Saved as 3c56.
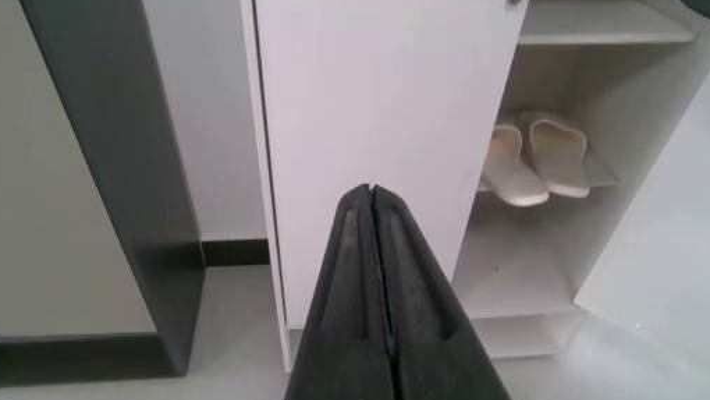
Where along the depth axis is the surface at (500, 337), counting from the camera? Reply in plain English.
The surface at (500, 337) sits about 33.7 inches away.
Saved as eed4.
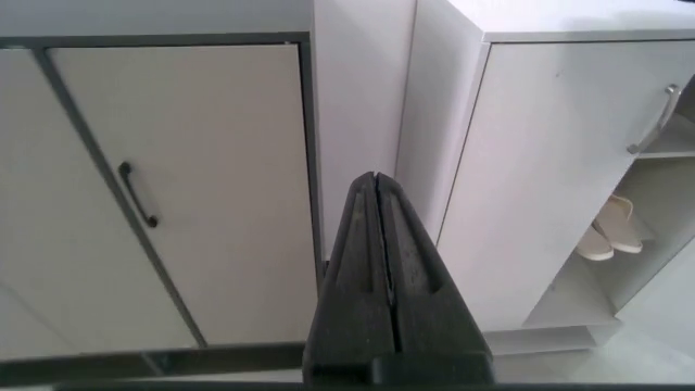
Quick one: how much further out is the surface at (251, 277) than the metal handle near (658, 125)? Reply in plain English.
Around 6.3 inches, I think.
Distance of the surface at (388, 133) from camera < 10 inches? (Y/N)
N.
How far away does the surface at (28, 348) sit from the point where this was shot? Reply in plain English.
It's 28.8 inches away.
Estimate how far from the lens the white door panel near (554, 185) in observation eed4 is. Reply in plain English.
It's roughly 19.5 inches from the lens.
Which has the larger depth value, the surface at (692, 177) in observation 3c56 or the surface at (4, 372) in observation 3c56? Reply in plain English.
I'd go with the surface at (4, 372) in observation 3c56.
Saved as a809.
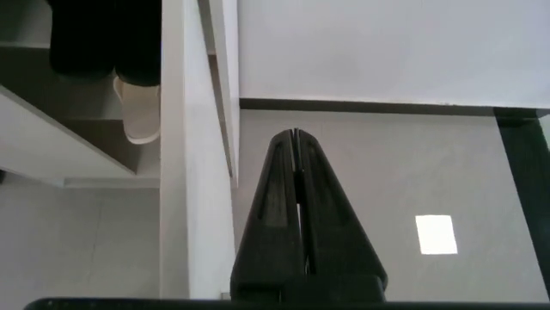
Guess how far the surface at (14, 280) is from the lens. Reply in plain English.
Around 31.9 inches.
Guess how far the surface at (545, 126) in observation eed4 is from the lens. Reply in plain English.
Looks like 16.8 inches.
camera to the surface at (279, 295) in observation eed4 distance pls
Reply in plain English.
About 25.0 inches.
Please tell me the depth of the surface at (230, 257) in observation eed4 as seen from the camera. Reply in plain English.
Close to 21.9 inches.
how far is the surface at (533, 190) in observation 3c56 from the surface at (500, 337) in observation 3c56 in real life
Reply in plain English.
Just about 13.8 inches.
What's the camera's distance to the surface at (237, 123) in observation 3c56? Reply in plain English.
Maybe 30.7 inches.
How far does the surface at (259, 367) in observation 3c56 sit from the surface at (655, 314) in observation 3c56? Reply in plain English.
Approximately 25.0 inches.
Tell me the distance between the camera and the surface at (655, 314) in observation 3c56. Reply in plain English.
Around 27.1 inches.
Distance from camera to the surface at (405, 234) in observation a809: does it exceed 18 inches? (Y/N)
Y.
